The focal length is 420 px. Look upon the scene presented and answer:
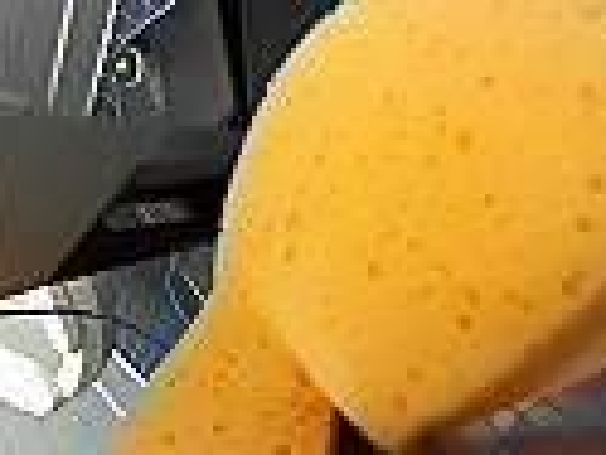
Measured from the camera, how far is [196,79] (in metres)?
0.57

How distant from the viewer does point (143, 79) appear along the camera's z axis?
2.031 feet

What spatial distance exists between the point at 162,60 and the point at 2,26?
2.254 ft

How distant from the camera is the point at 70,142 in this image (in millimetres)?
202

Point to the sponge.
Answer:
(438, 229)

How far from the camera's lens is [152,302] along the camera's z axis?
1.08 meters

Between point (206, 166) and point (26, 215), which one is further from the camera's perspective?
point (206, 166)

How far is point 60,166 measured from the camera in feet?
0.64

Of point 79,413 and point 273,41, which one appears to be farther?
point 79,413

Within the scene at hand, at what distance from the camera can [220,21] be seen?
21.64 inches

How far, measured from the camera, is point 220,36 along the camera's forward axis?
54.8 centimetres

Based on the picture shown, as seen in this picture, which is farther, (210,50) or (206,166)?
(210,50)

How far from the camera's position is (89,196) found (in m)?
0.20

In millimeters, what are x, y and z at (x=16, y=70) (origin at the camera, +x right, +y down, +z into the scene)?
(-734, -404, 1076)

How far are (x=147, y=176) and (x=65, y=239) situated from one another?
7.0 centimetres

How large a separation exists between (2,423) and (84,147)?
121.8cm

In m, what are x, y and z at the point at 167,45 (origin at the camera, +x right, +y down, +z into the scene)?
(-0.192, -0.257, 0.597)

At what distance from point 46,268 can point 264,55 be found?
0.45 m
